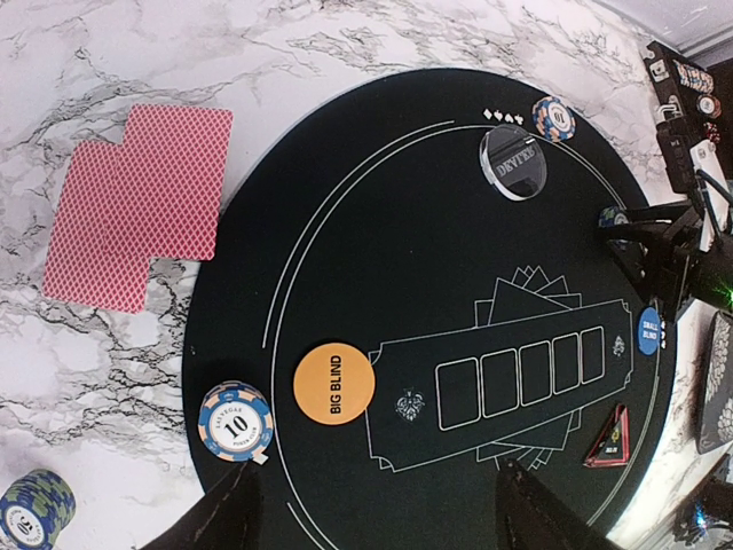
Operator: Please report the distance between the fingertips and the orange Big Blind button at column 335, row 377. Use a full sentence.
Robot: The orange Big Blind button at column 335, row 377 is located 130 millimeters from the end effector's fingertips.
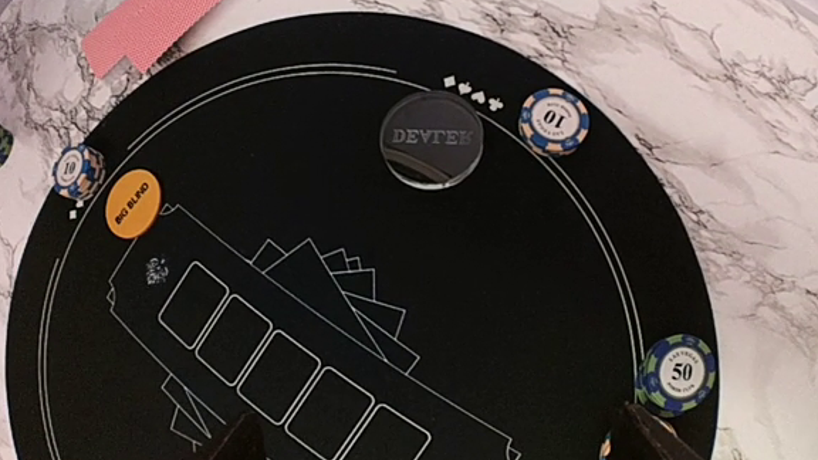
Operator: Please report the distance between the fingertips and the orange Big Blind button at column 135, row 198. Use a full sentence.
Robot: The orange Big Blind button at column 135, row 198 is located 287 millimeters from the end effector's fingertips.
